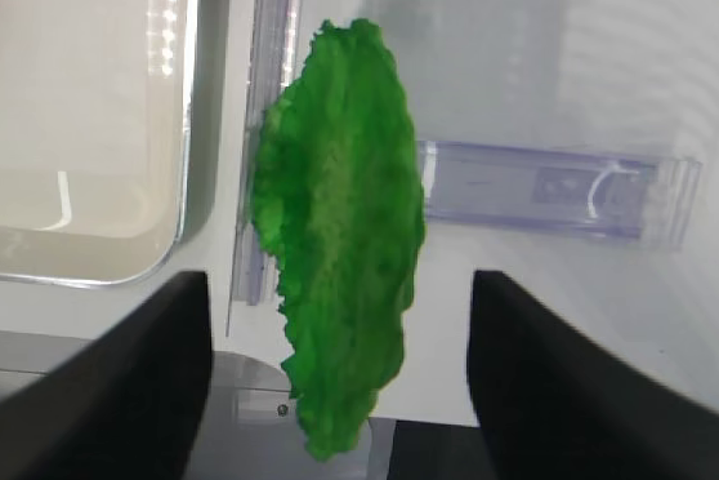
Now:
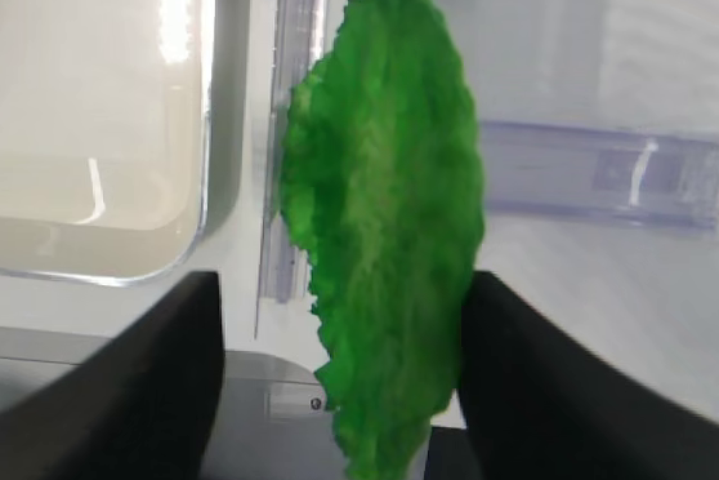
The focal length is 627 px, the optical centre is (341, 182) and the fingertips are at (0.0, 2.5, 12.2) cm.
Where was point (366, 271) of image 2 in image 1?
[328, 271]
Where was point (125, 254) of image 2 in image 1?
[103, 260]
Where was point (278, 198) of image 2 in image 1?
[250, 208]
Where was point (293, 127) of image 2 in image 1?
[264, 144]
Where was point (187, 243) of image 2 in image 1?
[165, 249]
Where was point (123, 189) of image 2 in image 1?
[98, 198]
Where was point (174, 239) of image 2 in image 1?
[152, 246]
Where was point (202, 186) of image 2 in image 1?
[181, 197]
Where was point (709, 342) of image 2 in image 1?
[638, 341]
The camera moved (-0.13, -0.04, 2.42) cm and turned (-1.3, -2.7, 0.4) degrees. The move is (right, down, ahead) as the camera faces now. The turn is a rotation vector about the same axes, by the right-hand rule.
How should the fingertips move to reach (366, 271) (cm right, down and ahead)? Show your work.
Match in image 1: (328, 271)
Lens distortion: small
Corrected for the turn = (328, 271) rotated by (1.3, 2.7, -0.4) degrees = (358, 257)
Disparity in y = 257 − 271 = -14 px
Pixels from centre = 257 − 182 = 75 px
Depth = (focal length × move down − pixels from centre × move ahead) / disparity = (627 × (-0.04) − 75 × 2.42) / (-14) = (-25.08 − 181.5) / (-14) = -206.58 / (-14) = 14.8 cm
Right of the camera = (x − centre x) × depth / focal length = (366 − 341) × 14.8 / 627 = 0.6 cm
Down from the camera = (y − centre y) × depth / focal length = (271 − 182) × 14.8 / 627 = 2.1 cm
From the fingertips = (right, down, depth) − fingertips = (0.6, 2.1, 14.8) − (0.0, 2.5, 12.2) = (0.6, -0.4, 2.6) cm
Between the fingers? no
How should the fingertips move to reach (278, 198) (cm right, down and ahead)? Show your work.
Match in image 1: (250, 208)
Lens distortion: small
Corrected for the turn = (250, 208) rotated by (1.3, 2.7, -0.4) degrees = (280, 194)
Disparity in y = 194 − 198 = -4 px, too small to triangulate
Estimated depth ≈ 22.7 cm
Right of the camera = (x − centre x) × depth / focal length = (278 − 341) × 22.7 / 627 = -2.3 cm
Down from the camera = (y − centre y) × depth / focal length = (198 − 182) × 22.7 / 627 = 0.6 cm
From the fingertips = (right, down, depth) − fingertips = (-2.3, 0.6, 22.7) − (0.0, 2.5, 12.2) = (-2.3, -1.9, 10.5) cm
Between the fingers? no
